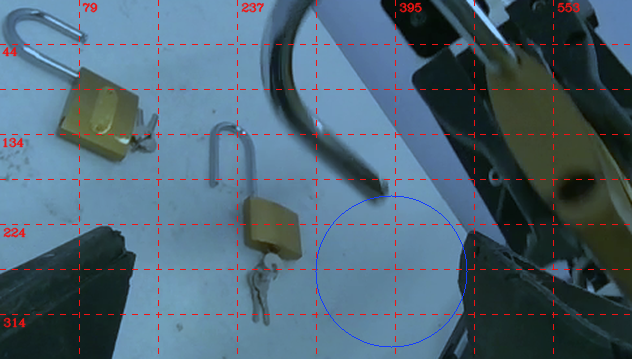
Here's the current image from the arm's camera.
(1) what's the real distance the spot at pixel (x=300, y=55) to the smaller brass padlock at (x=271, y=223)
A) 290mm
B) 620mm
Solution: A) 290mm
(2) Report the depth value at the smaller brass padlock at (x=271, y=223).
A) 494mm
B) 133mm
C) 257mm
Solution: A) 494mm
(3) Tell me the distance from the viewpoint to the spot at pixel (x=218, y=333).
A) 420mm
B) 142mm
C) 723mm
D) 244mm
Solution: A) 420mm
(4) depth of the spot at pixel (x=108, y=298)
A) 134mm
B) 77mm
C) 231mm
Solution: A) 134mm
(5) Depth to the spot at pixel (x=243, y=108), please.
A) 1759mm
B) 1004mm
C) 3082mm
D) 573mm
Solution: D) 573mm
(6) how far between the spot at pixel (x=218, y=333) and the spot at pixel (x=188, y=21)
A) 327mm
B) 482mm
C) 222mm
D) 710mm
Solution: A) 327mm
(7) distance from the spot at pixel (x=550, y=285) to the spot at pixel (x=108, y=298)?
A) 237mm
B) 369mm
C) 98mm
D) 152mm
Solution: C) 98mm
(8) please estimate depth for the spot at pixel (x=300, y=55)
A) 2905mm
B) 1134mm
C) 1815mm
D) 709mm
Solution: D) 709mm
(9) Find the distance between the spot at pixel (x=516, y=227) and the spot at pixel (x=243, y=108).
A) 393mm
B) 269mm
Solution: A) 393mm
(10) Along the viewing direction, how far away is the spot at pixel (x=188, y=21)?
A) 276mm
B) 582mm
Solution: B) 582mm
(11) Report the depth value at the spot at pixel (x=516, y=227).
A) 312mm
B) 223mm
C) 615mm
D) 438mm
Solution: B) 223mm
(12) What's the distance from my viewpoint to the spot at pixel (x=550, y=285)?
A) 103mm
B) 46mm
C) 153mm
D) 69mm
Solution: A) 103mm
